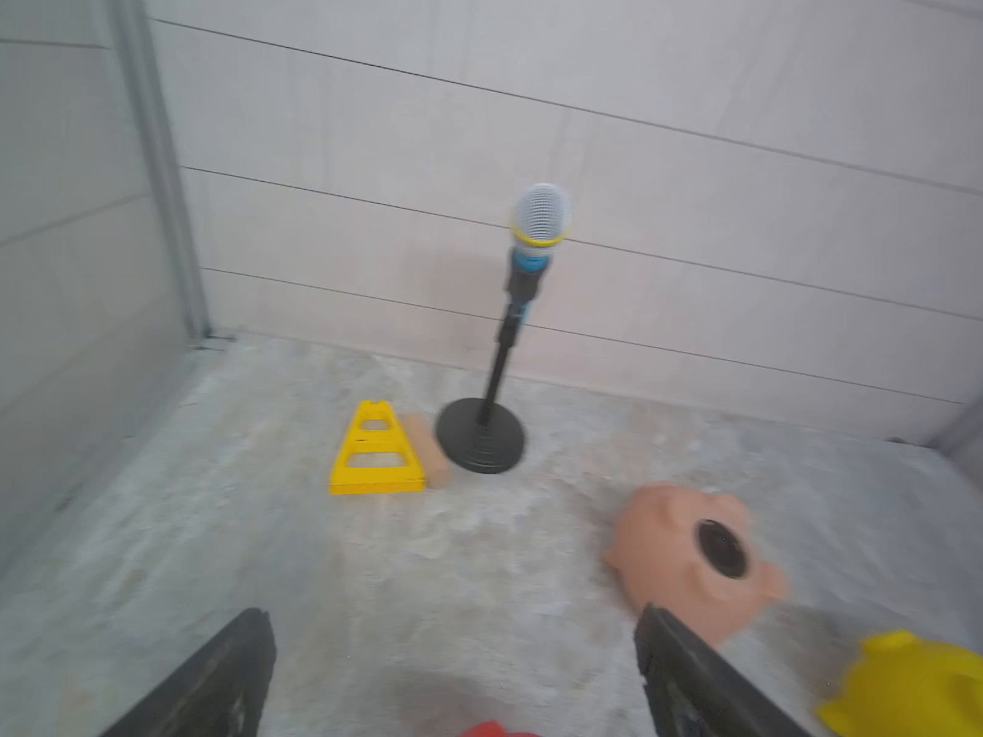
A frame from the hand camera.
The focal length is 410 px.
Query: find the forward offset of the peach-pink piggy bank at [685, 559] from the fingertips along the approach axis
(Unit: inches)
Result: Around 6 in forward.
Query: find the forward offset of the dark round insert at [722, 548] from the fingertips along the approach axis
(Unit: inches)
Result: Around 7 in forward.
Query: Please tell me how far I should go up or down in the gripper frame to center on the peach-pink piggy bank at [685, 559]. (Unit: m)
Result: It's 0.16 m down in the gripper's frame.
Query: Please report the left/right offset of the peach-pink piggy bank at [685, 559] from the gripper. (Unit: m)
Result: Roughly 0.17 m right.
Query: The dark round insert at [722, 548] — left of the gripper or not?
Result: No
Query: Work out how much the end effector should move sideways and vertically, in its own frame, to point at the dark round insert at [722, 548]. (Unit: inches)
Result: The gripper should go 8 in right and 6 in down.
